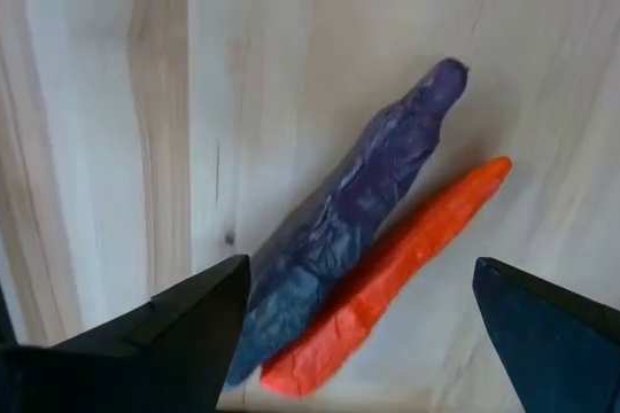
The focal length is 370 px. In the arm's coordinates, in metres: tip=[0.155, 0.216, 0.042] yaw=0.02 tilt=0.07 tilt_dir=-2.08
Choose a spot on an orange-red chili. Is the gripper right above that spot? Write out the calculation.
Orange-red chili: at (397, 275)
Where the gripper would land: (367, 231)
Gap right in the picture ≈ 0.014 m
Gap up in the picture ≈ -0.023 m
Picture right, in the arm's axes = (cos(yaw), sin(yaw)) = (cos(0.02), sin(0.02)) = (1.000, 0.020)
Picture up, in the arm's axes = (-sin(yaw), cos(yaw)) = (-0.020, 1.000)
Move = gap right × picture right + gap up × picture up = 0.014 × (1.000, 0.020) + (-0.023) × (-0.020, 1.000) = (0.014, -0.023) m
Target = tip + move = (0.155, 0.216) + (0.014, -0.023) = (0.169, 0.193) m
Distance to move = √(0.014² + (-0.023)²) = 0.027 m
Lined up (within 0.02 m)? 0.027 ≥ 0.02, so no
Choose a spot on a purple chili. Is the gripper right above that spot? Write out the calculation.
Purple chili: at (351, 212)
Where the gripper would land: (367, 231)
Gap right in the picture ≈ -0.005 m
Gap up in the picture ≈ 0.007 m
Picture right, in the arm's axes = (cos(yaw), sin(yaw)) = (cos(0.02), sin(0.02)) = (1.000, 0.020)
Picture up, in the arm's axes = (-sin(yaw), cos(yaw)) = (-0.020, 1.000)
Move = gap right × picture right + gap up × picture up = -0.005 × (1.000, 0.020) + 0.007 × (-0.020, 1.000) = (-0.005, 0.007) m
Target = tip + move = (0.155, 0.216) + (-0.005, 0.007) = (0.150, 0.223) m
Distance to move = √((-0.005)² + 0.007²) = 0.009 m
Lined up (within 0.02 m)? 0.009 < 0.02, so yes
